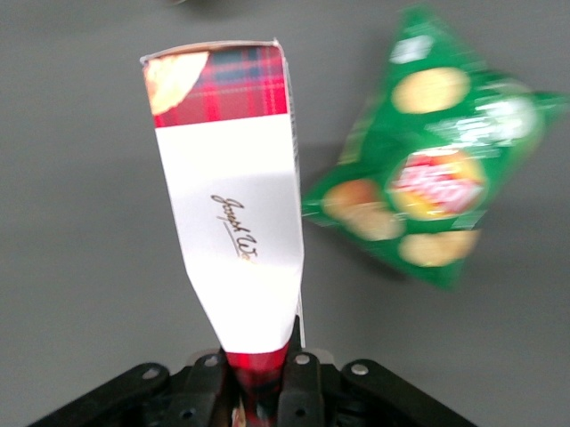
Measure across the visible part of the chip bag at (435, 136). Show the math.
Real size ≈ 19.4 cm
Endpoints: (365, 249), (483, 61)
Size in pixels = √((483 - 365)² + (249 - 61)²) = 222 px
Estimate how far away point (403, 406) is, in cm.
9.1
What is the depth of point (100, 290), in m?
0.416
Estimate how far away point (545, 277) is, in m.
0.363
